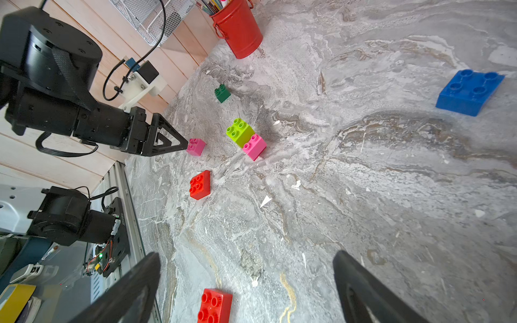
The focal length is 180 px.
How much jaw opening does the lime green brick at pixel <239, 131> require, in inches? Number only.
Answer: 1.4
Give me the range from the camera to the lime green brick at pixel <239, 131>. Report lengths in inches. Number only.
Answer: 10.9
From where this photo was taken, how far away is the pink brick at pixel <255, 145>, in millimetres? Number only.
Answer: 274
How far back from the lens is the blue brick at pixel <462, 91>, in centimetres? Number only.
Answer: 17.8
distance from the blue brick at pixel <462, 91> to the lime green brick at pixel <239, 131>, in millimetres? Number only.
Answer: 246
